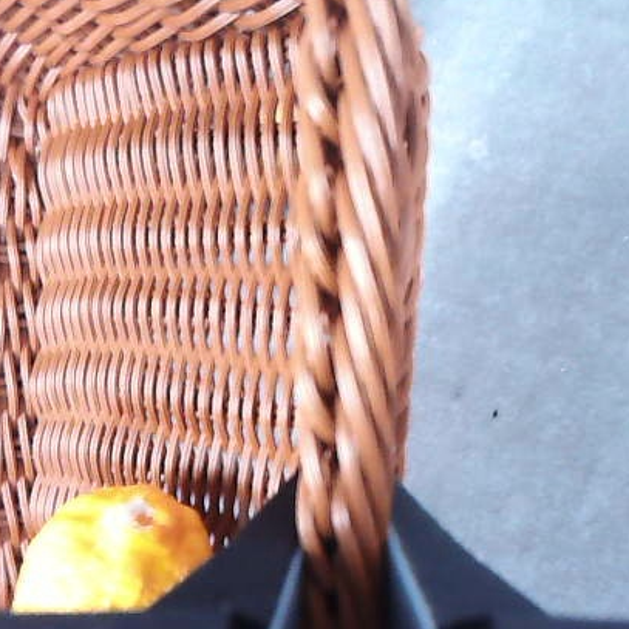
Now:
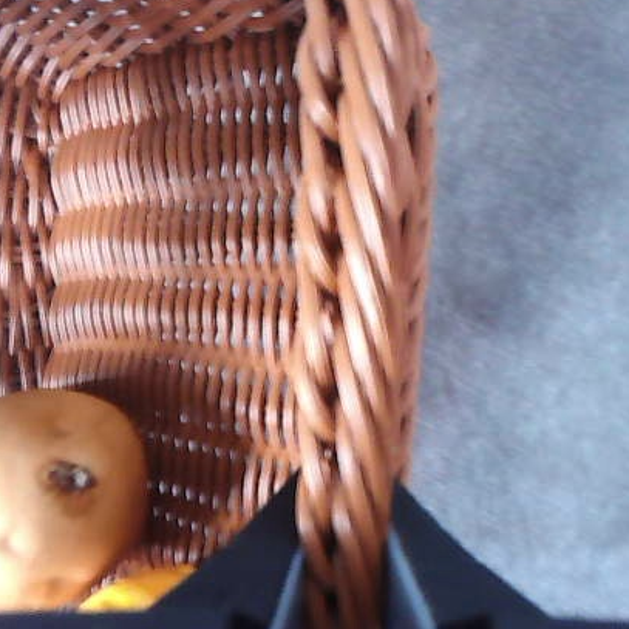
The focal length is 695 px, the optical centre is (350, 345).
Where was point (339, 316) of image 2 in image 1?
moved
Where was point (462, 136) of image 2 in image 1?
hidden
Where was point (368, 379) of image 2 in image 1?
moved
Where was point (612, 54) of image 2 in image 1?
hidden
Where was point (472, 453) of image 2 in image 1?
hidden
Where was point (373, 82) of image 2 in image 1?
moved
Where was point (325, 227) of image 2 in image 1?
moved
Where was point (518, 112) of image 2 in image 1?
hidden
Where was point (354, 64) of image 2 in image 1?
moved
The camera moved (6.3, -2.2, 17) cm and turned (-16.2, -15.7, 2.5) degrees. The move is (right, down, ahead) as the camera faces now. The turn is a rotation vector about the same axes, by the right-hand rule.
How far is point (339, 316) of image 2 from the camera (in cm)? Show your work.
In image 1: it moved, so can't triangulate
Depth by eye ≈ 10.3 cm
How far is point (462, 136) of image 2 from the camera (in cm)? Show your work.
In image 1: hidden, so can't triangulate
Depth by eye ≈ 23.9 cm
